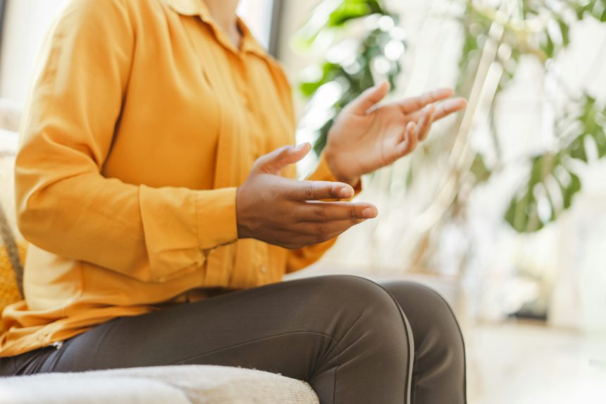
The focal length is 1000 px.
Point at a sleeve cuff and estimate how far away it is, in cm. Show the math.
Position in the image: (216, 218)
Edge pixels: (213, 247), (219, 189)
Size in the image = sqrt((219 - 213)**2 + (247 - 189)**2) = 58 px
Real size ~ 7.5 cm
Distance from the camera = focal length * real size / size in the image = 1000 * 7.5 / 58 = 129.3 cm
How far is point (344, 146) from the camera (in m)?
1.568
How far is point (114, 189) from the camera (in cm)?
128.4
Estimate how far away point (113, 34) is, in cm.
135.3
